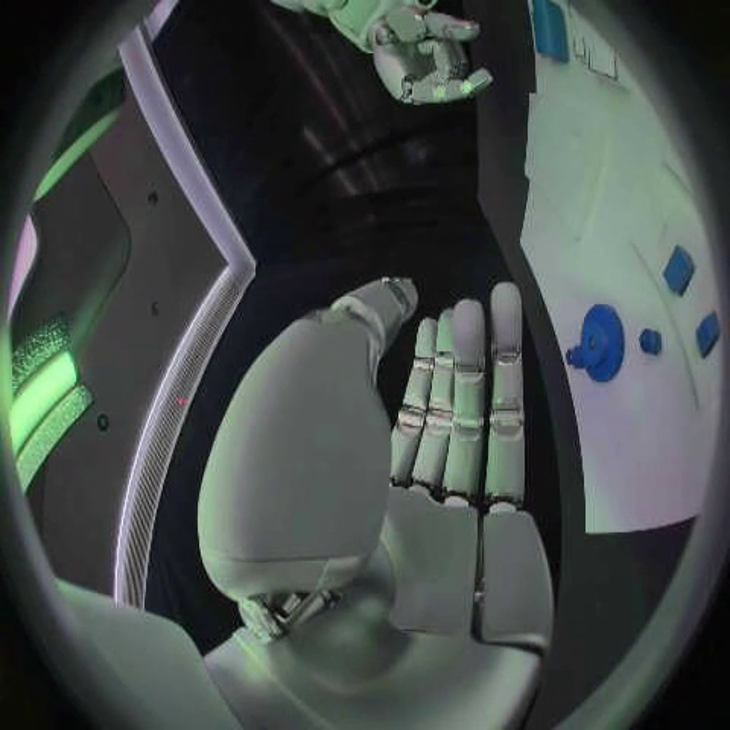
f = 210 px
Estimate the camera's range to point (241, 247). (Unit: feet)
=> 4.6 feet
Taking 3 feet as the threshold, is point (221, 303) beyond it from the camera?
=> Yes
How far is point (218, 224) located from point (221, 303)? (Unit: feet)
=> 1.7 feet
